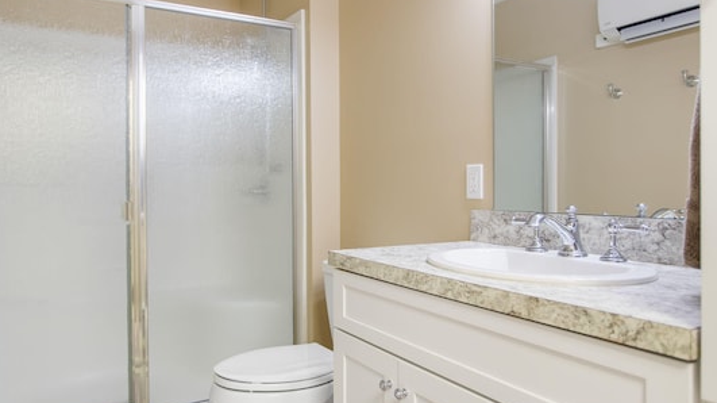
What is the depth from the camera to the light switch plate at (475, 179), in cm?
162.8
